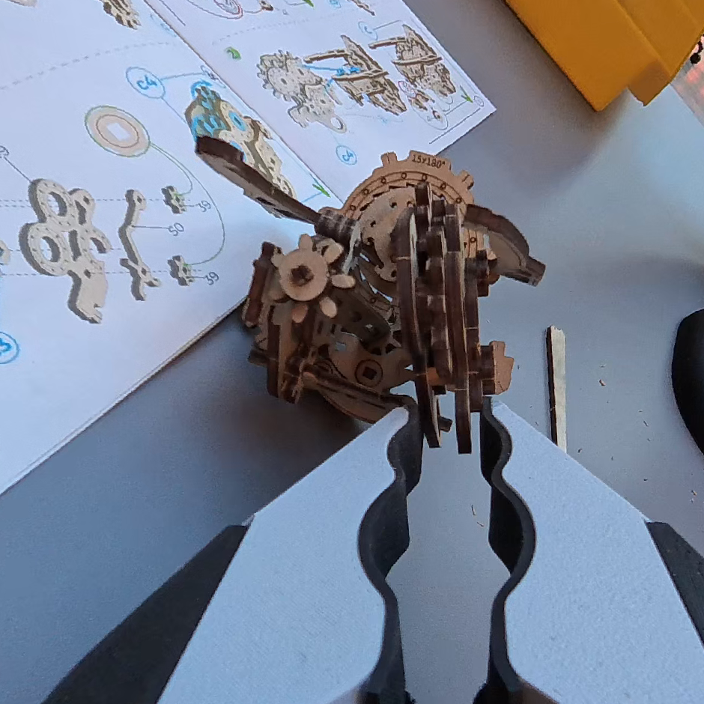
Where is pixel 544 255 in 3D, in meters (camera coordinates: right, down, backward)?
(0.096, -0.045, -0.295)

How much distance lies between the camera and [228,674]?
0.229ft

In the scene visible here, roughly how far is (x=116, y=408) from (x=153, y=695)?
90mm

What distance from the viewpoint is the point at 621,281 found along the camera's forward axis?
327 mm

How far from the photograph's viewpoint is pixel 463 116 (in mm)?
319

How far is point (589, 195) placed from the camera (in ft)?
1.172

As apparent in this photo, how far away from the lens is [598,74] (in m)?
0.415

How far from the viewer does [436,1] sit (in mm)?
368

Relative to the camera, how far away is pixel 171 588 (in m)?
0.085

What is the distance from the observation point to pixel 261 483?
0.513 feet

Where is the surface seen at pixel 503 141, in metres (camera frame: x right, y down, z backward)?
(0.083, -0.106, -0.330)

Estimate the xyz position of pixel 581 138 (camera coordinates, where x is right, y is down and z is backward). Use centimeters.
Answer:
(15.1, -13.2, -39.4)

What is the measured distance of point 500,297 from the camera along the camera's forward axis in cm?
25.7
